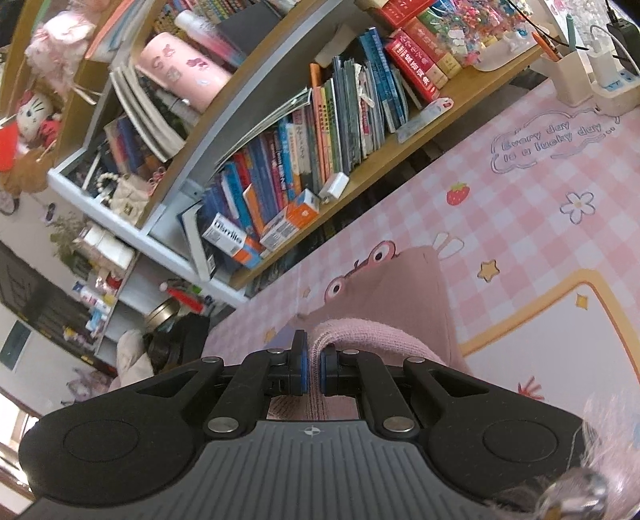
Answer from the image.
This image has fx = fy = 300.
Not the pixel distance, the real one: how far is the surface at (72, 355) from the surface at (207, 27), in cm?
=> 286.2
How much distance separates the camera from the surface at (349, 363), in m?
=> 0.097
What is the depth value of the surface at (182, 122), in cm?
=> 48.7
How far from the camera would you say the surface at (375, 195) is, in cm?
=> 65.1
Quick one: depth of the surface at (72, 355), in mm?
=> 1991
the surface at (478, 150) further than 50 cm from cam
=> No.
